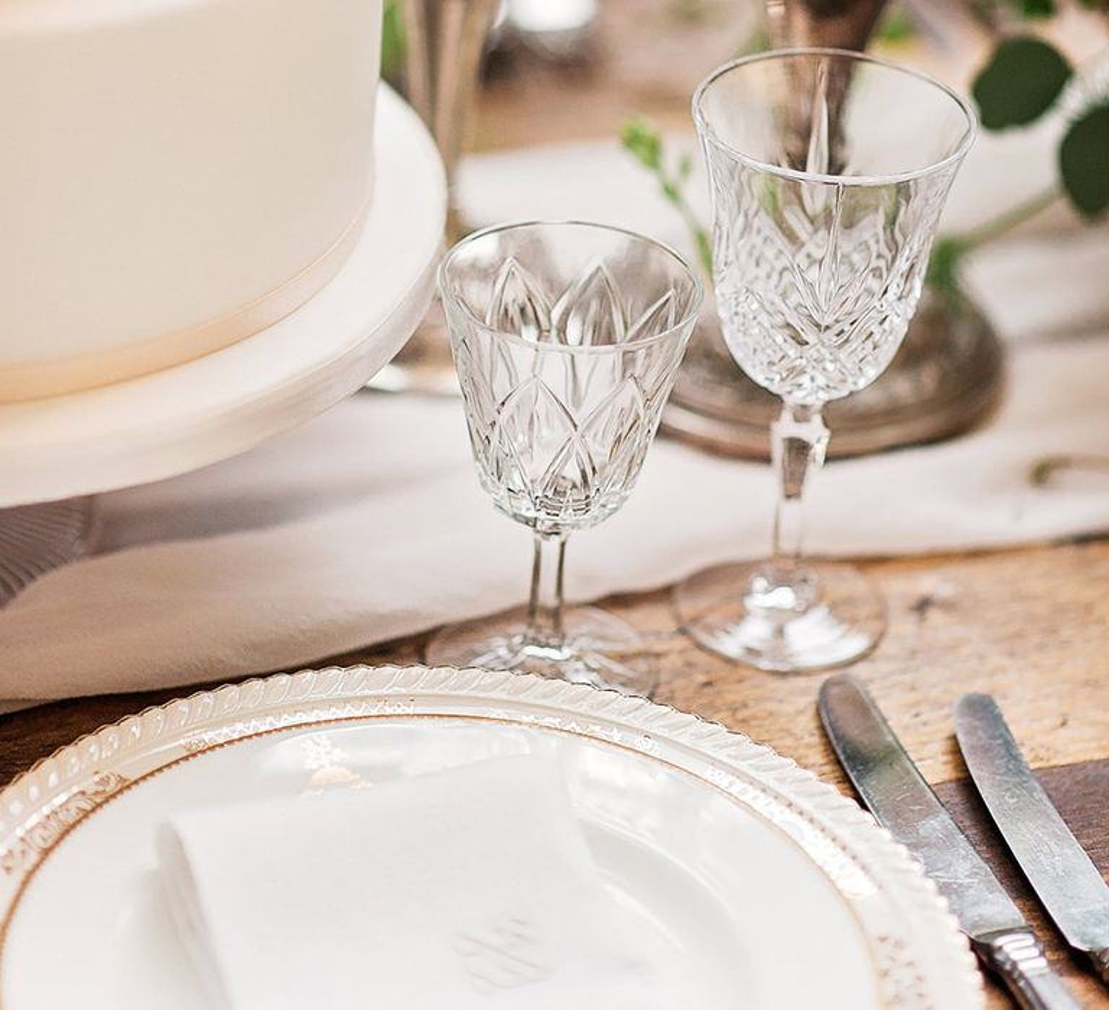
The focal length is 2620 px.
the camera and the cut crystal champagne glass located at (813,300) less than 40 cm apart? (yes/no)

No.

please estimate depth for the silver dinner knife located at (939,844)
I need it in centimeters.

67.3 cm or so.

What's the depth of the glass stem located at (793,476) in this frame? I need it in centimeters.

Close to 77.2 cm.

From the glass stem located at (793,476), how far is the glass foot base located at (563,660)? I need it in centimeters.

It's about 8.9 cm.

Give me the depth of the glass foot base located at (563,660). I need it in centimeters.

75.0 cm or so.

